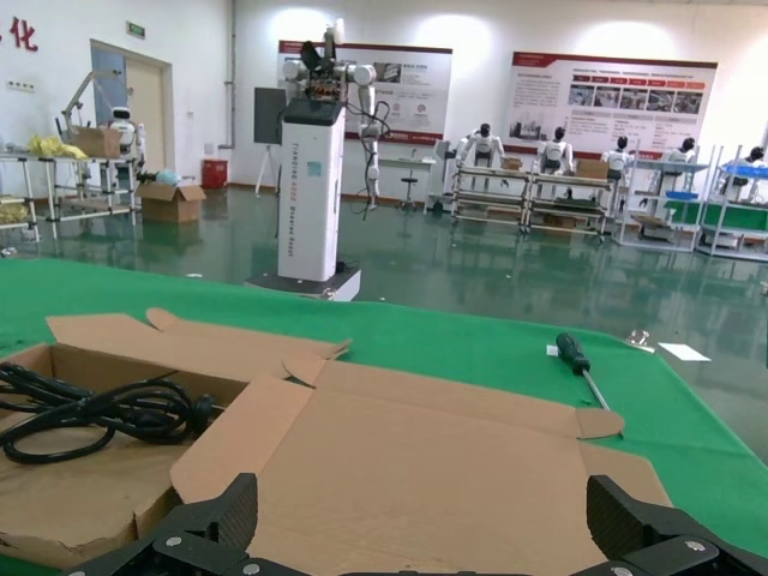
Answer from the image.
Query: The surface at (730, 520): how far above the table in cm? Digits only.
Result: 0.0
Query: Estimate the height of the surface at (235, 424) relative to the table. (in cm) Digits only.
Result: 6.4
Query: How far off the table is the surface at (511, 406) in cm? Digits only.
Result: 5.8
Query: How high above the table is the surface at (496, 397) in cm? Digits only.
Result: 5.9
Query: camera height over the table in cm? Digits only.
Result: 27.1
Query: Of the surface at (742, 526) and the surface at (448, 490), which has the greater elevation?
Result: surface at (448, 490)
